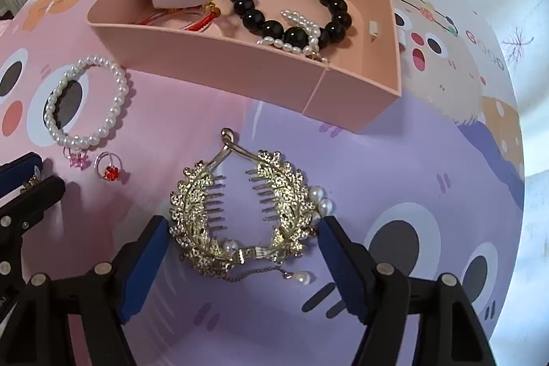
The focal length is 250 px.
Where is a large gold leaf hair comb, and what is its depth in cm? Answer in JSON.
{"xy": [297, 207], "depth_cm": 12.0}
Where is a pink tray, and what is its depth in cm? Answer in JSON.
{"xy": [345, 92], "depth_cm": 10.2}
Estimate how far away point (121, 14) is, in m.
0.133
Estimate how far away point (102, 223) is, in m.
0.121
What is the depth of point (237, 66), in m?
0.113
